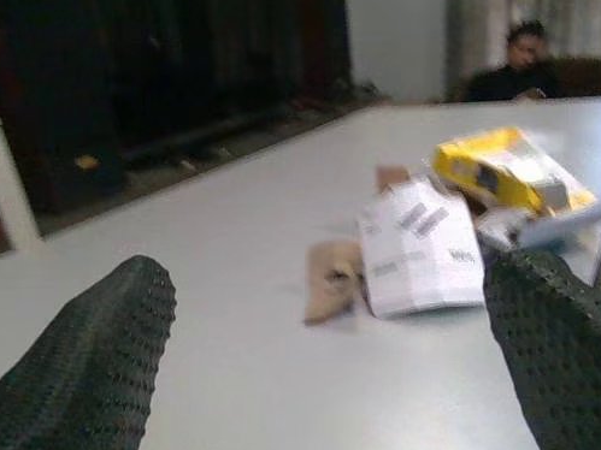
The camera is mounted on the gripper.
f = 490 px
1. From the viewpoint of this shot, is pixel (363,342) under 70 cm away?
Yes.
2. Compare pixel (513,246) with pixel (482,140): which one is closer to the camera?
Pixel (513,246) is nearer the lens.
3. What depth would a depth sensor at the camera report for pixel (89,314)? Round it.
Roughly 7 cm.
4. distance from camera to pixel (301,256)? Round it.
Maybe 55 cm.
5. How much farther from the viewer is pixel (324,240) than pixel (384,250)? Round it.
Around 15 cm, I think.
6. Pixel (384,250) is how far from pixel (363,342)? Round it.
approx 9 cm
